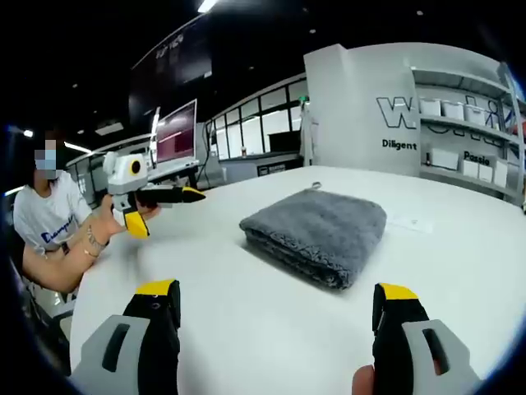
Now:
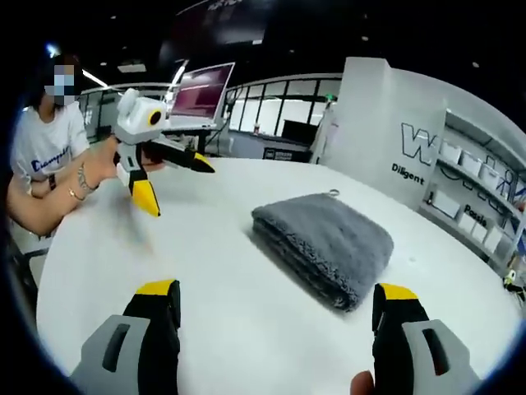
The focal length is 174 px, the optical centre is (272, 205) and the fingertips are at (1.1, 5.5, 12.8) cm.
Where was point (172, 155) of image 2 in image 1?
[163, 196]
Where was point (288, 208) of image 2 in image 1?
[270, 211]
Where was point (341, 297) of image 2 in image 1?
[332, 276]
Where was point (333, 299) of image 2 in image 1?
[325, 280]
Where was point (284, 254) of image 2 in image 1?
[274, 252]
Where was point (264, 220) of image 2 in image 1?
[250, 229]
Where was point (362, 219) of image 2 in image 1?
[345, 199]
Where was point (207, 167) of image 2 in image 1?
[197, 195]
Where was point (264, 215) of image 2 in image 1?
[248, 224]
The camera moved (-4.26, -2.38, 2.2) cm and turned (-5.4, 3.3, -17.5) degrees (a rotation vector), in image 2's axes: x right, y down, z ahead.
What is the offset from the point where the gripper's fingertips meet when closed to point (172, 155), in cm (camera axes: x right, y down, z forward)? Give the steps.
Match in image 1: (163, 196)
Lens distortion: too large to triangulate
Estimated depth ≈ 25.2 cm
Right of the camera ≈ -17.1 cm
Down from the camera ≈ -8.4 cm
Offset = (right, down, depth) − fingertips = (-17.1, -8.4, 25.2) − (1.1, 5.5, 12.8) = (-18.2, -13.9, 12.4) cm
Would closing now pinch that exact spot? no
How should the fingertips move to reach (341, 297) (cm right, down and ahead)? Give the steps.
Match in image 1: (332, 276)
Lens distortion: too large to triangulate
Estimated depth ≈ 15.2 cm
Right of the camera ≈ 7.2 cm
Down from the camera ≈ 9.6 cm
Offset = (right, down, depth) − fingertips = (7.2, 9.6, 15.2) − (1.1, 5.5, 12.8) = (6.1, 4.1, 2.4) cm
Would closing now pinch that exact spot? no
